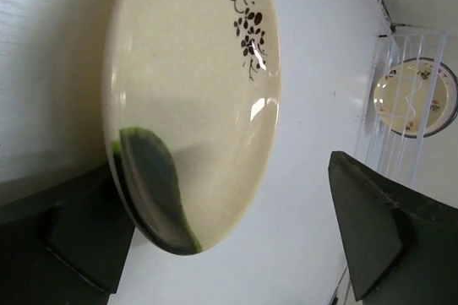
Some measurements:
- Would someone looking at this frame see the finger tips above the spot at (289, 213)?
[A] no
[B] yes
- B
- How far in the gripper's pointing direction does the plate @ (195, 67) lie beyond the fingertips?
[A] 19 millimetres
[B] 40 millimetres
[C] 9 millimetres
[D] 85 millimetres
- B
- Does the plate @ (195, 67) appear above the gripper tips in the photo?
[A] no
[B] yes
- B
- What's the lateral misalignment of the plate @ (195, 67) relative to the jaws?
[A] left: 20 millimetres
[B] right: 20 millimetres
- A
